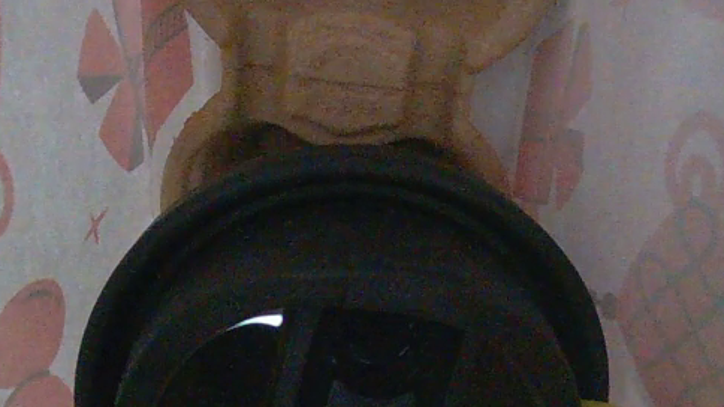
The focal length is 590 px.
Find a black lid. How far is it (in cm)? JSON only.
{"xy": [344, 352], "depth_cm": 7.7}
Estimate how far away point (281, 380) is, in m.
0.077
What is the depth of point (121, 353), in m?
0.092
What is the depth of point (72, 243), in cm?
11.8
